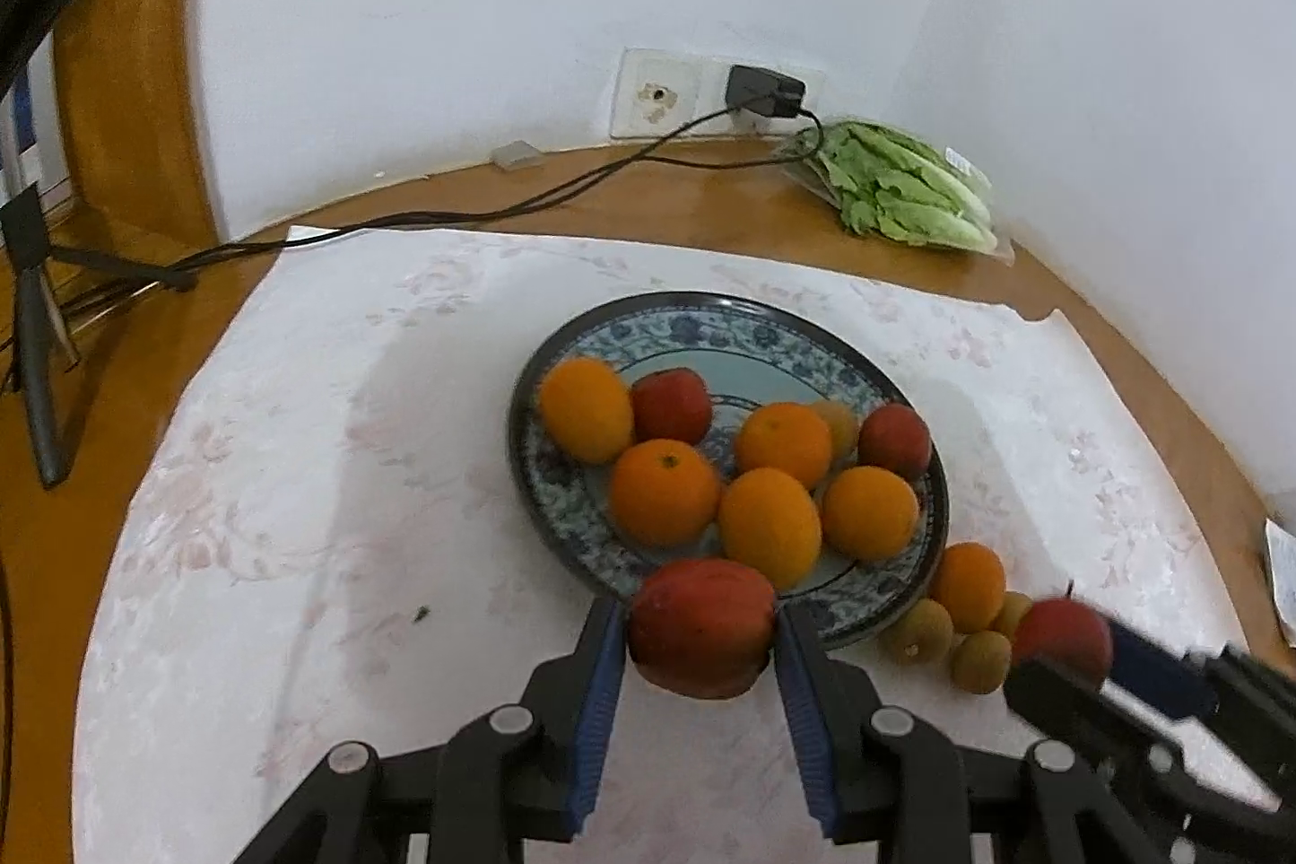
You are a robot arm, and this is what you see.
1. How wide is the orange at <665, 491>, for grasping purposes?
~3.4 centimeters
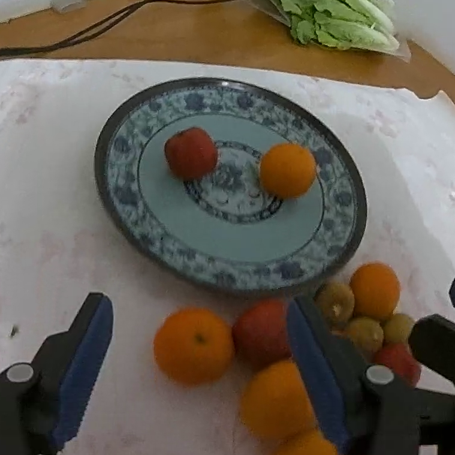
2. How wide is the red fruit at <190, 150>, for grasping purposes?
~3.0 centimeters
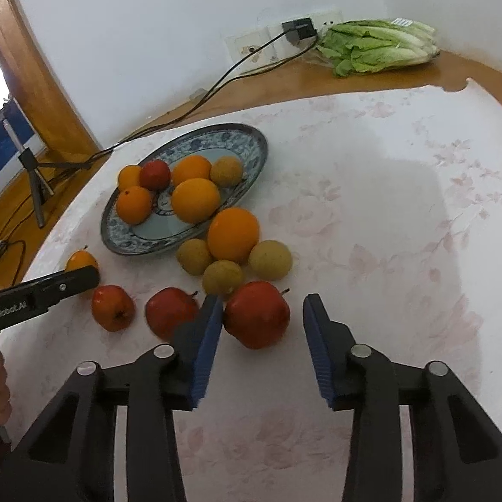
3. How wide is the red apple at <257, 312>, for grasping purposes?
~3.0 centimeters
